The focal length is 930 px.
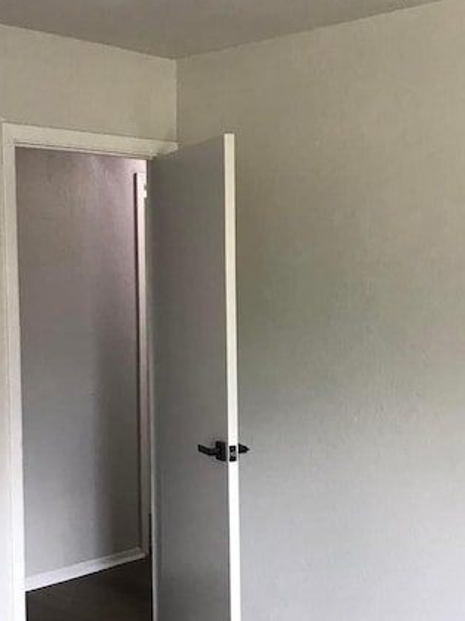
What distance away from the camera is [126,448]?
16.2 ft

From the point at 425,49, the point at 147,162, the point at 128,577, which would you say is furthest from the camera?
the point at 128,577

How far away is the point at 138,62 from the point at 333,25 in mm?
819

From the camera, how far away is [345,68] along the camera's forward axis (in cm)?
335

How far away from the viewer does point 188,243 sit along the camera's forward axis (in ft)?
11.3

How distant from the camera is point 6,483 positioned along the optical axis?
3.28m

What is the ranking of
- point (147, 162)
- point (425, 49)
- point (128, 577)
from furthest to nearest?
point (128, 577), point (147, 162), point (425, 49)

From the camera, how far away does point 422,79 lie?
125 inches

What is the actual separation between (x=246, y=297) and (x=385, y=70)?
3.17 feet

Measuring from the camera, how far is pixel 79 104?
11.6ft

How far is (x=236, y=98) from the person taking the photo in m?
3.68

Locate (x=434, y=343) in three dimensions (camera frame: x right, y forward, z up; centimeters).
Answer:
(66, 313, -11)

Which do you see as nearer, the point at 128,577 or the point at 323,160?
the point at 323,160

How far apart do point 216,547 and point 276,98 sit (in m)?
1.67

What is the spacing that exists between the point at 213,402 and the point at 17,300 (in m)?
0.80

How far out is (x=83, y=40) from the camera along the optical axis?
3511mm

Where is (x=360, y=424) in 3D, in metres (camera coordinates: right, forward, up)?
(0.45, 3.33, -0.41)

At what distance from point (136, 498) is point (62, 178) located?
1733mm

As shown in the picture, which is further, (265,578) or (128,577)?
(128,577)

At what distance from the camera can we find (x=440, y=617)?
124 inches

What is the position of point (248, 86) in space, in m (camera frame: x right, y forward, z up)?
(0.06, 3.64, 0.85)

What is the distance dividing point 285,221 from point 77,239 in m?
1.51
